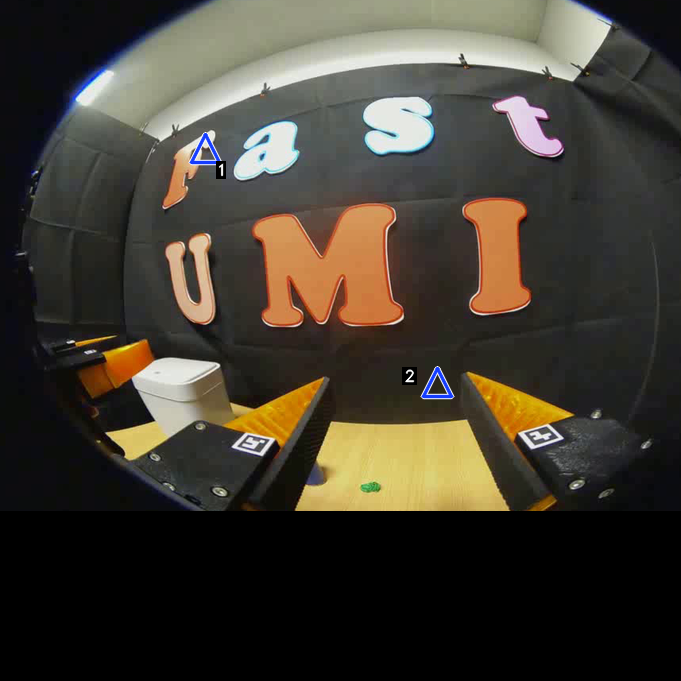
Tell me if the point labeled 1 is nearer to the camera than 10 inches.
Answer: No.
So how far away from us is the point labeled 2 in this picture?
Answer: The camera is 22.0 inches from the point labeled 2.
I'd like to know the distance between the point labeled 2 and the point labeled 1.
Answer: My estimate is 43.6 inches.
